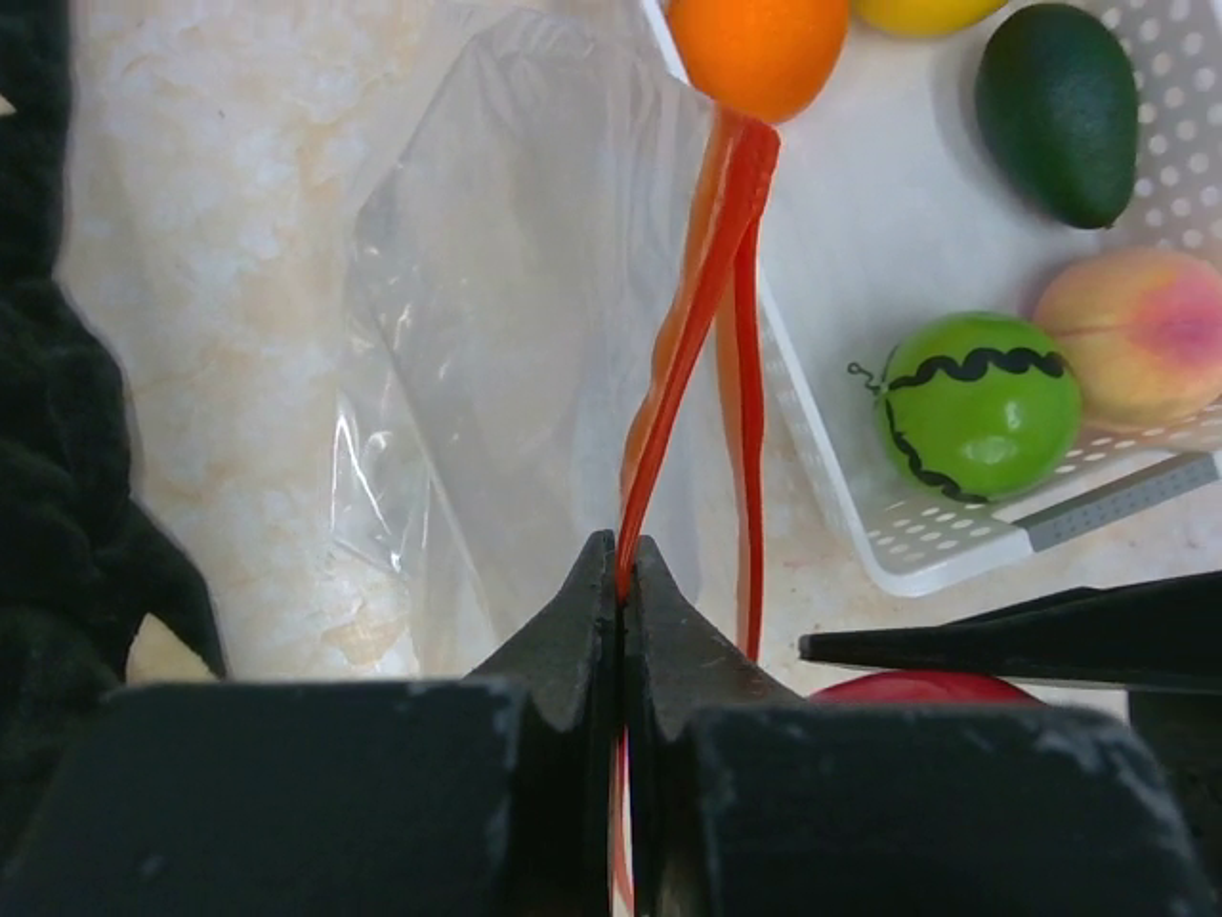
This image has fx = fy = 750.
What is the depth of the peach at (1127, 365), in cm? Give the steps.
Real size ≈ 7.7 cm
Edge pixels: (1127, 251), (1127, 430)
Size in pixels = 430 - 251 = 179 px
Depth = focal length * real size / size in pixels = 750 * 7.7 / 179 = 32.3 cm
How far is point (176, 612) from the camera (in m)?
0.361
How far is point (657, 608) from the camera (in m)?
0.104
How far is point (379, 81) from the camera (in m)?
0.365
